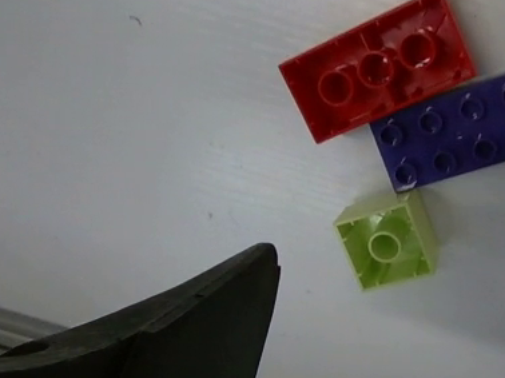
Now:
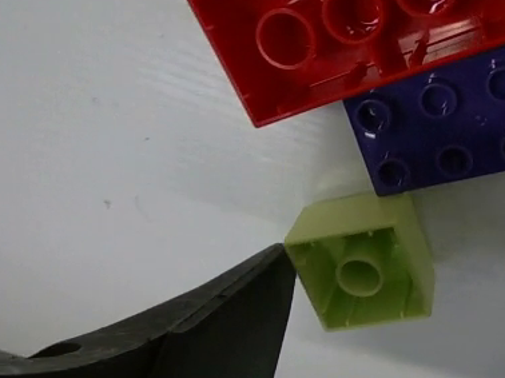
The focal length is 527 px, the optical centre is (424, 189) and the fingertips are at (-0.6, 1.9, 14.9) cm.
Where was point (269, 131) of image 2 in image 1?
[322, 154]
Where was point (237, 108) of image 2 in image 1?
[303, 139]
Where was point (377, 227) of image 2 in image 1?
[395, 209]
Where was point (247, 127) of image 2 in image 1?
[310, 151]
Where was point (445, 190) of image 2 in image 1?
[441, 186]
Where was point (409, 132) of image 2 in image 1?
[413, 145]
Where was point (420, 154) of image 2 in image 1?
[421, 159]
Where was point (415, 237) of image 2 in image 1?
[422, 219]
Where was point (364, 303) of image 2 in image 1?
[388, 267]
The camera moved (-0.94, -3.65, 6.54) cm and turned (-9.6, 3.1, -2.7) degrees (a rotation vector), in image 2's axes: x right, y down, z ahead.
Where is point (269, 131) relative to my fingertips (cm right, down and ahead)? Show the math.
Match in image 1: (322, 154)
Lens distortion: small
Corrected for the turn = (322, 154) rotated by (9.6, -3.1, 2.7) degrees = (293, 57)
Parallax in y = 57 - 131 = -74 px
Pixels from centre = 57 - 189 = -132 px
Depth = (focal length * move down - pixels from centre * move ahead) / parallax = (527 * (-3.65) - (-132) * 6.54) / (-74) = (-1923.55 - (-863.28)) / (-74) = -1060.27 / (-74) = 14.3 cm
Right of the camera = (x - centre x) * depth / focal length = (269 - 424) * 14.3 / 527 = -4.2 cm
Down from the camera = (y - centre y) * depth / focal length = (131 - 189) * 14.3 / 527 = -1.6 cm
From the fingertips = (right, down, depth) - fingertips = (-4.2, -1.6, 14.3) - (-0.6, 1.9, 14.9) = (-3.6, -3.5, -0.6) cm
Between the fingers? no
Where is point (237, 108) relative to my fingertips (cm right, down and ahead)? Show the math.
Match in image 1: (303, 139)
Lens distortion: small
Corrected for the turn = (303, 139) rotated by (9.6, -3.1, 2.7) degrees = (273, 40)
Parallax in y = 40 - 108 = -68 px
Pixels from centre = 40 - 189 = -149 px
Depth = (focal length * move down - pixels from centre * move ahead) / parallax = (527 * (-3.65) - (-149) * 6.54) / (-68) = (-1923.55 - (-974.46)) / (-68) = -949.09 / (-68) = 14.0 cm
Right of the camera = (x - centre x) * depth / focal length = (237 - 424) * 14.0 / 527 = -5.0 cm
Down from the camera = (y - centre y) * depth / focal length = (108 - 189) * 14.0 / 527 = -2.2 cm
From the fingertips = (right, down, depth) - fingertips = (-5.0, -2.2, 14.0) - (-0.6, 1.9, 14.9) = (-4.4, -4.1, -0.9) cm
Between the fingers? no
